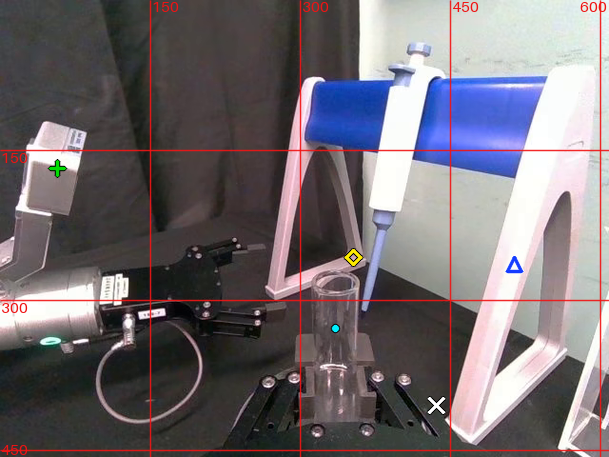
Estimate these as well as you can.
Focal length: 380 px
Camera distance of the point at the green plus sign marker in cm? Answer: 20.9 centimetres.
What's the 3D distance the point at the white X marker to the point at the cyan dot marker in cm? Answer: 27.0 centimetres.
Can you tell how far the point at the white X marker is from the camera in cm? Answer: 34.9 centimetres.
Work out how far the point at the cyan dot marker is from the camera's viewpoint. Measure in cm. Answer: 14.0 centimetres.
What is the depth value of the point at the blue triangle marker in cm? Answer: 25.5 centimetres.
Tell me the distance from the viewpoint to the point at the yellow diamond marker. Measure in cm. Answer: 59.6 centimetres.
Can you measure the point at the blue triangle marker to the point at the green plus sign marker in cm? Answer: 29.2 centimetres.
